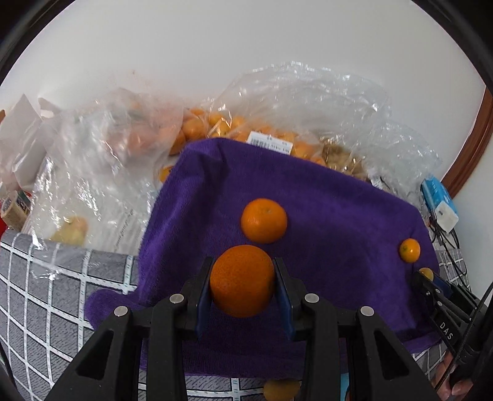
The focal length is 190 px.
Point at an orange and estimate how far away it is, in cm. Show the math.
Location: (242, 274)
Endpoints: (209, 281), (274, 281)
Size in pixels = 274 − 209 = 65 px
Actual size ≈ 3.3 cm
Depth = focal length × actual size / size in pixels = 190 × 3.3 / 65 = 9.6 cm
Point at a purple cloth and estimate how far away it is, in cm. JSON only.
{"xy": [346, 229], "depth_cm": 19.7}
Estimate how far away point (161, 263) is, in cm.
10.9
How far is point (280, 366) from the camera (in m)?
0.08
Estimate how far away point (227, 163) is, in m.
0.20
